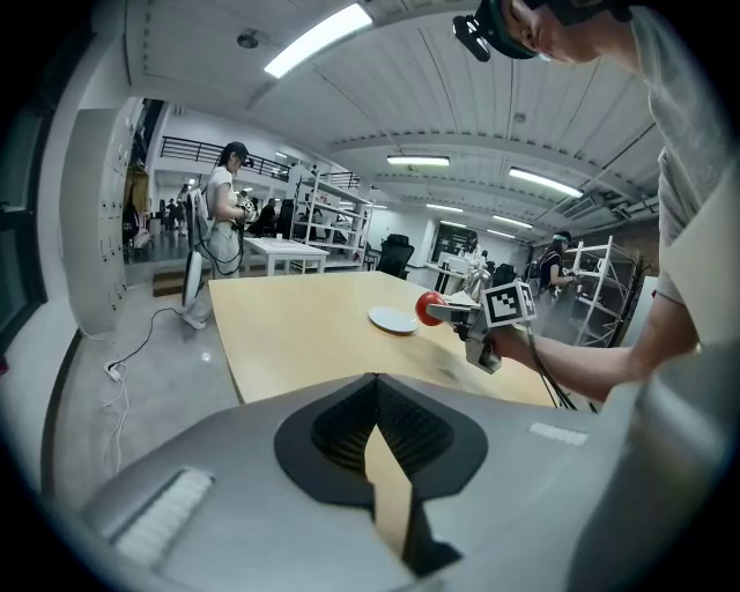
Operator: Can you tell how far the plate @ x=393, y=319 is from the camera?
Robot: 515 mm
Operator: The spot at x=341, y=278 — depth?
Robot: 848 mm
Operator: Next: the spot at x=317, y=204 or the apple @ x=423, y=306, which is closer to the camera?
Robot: the apple @ x=423, y=306
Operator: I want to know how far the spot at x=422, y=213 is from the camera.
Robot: 4917 mm
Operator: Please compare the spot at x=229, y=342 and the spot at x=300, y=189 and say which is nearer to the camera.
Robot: the spot at x=229, y=342
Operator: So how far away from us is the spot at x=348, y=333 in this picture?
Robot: 407 mm
